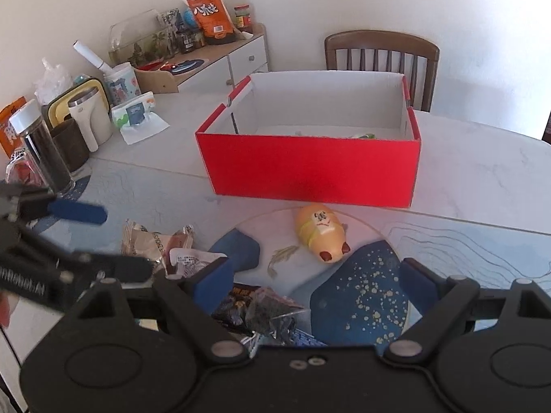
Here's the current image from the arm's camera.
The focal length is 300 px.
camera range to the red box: 34.0cm
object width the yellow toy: 4.6cm
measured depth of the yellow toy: 31.3cm
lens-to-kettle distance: 52.0cm
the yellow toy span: 7.2cm
